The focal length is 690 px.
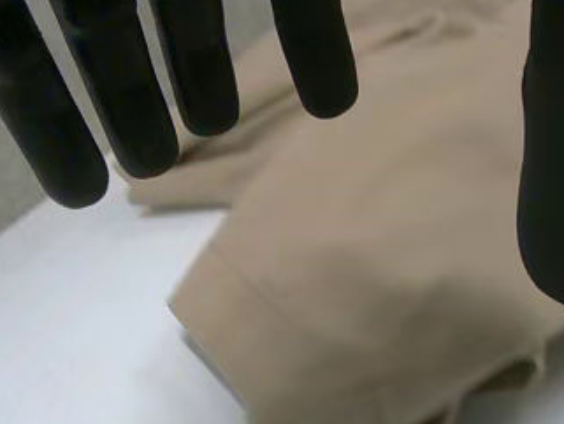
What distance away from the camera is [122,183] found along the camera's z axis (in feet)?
1.99

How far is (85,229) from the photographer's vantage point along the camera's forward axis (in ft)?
1.81

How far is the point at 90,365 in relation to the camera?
1.124 feet

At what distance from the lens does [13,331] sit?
43.0 cm

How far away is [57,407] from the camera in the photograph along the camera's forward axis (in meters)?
0.32

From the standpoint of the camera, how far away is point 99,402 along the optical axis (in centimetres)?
30.9
